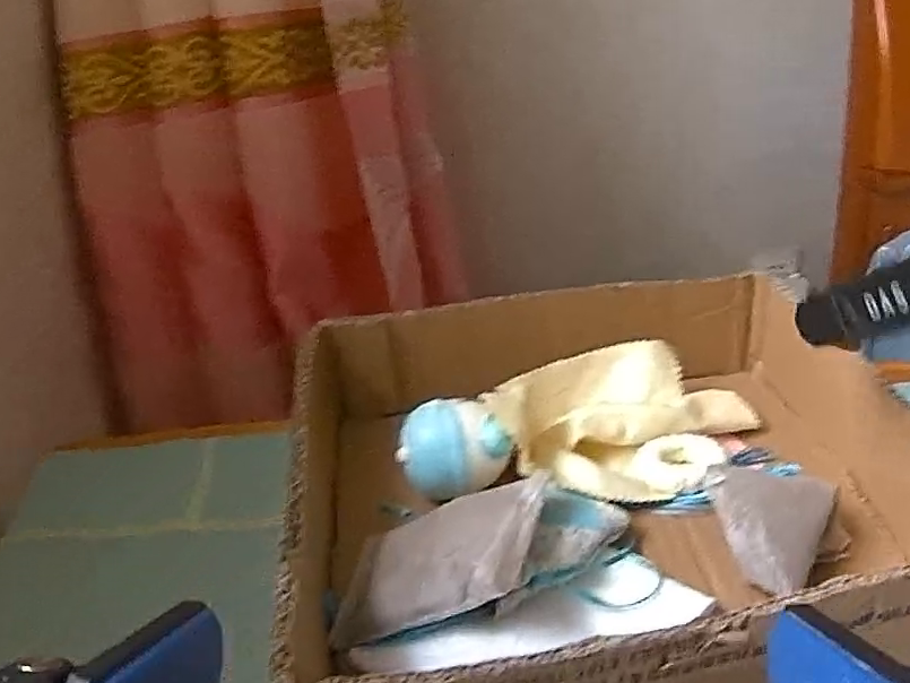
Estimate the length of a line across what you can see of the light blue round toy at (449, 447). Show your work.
Physical span ≈ 4.7 cm
Edges: (402, 471), (498, 423)
Span in pixels = √((498 - 402)² + (471 - 423)²) = 107 px
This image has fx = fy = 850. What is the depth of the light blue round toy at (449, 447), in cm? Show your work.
Distance from the camera = focal length × physical span / span in pixels = 850 × 4.7 / 107 = 37.3 cm
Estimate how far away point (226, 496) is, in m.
0.422
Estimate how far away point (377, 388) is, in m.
0.447
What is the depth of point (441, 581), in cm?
29.6
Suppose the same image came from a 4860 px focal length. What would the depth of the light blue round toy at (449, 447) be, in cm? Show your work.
Distance from the camera = focal length × physical span / span in pixels = 4860 × 4.7 / 107 = 213.5 cm
